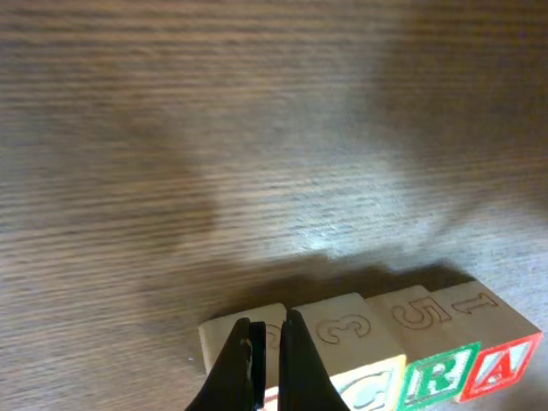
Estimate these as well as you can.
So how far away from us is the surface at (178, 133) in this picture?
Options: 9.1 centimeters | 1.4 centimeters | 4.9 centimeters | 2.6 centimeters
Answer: 9.1 centimeters
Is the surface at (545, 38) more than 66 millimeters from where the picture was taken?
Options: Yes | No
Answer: Yes
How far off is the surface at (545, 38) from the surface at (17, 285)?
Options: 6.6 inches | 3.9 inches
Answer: 6.6 inches
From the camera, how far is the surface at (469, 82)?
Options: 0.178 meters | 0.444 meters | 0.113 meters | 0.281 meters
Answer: 0.113 meters
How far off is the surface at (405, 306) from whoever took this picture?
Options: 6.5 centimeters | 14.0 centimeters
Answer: 14.0 centimeters
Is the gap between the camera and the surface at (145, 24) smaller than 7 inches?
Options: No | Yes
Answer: Yes
